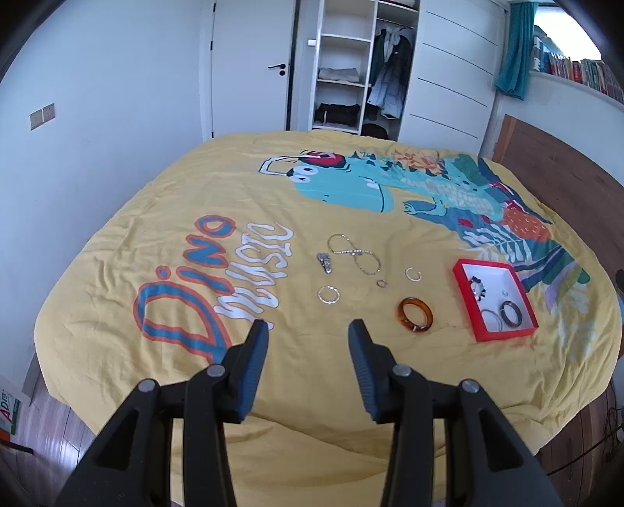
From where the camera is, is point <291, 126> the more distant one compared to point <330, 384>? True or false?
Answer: true
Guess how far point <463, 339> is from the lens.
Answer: about 378mm
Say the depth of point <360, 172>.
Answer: about 853mm
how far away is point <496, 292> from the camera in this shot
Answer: about 467mm
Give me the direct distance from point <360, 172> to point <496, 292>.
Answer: about 632mm
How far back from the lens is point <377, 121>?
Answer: about 1858mm
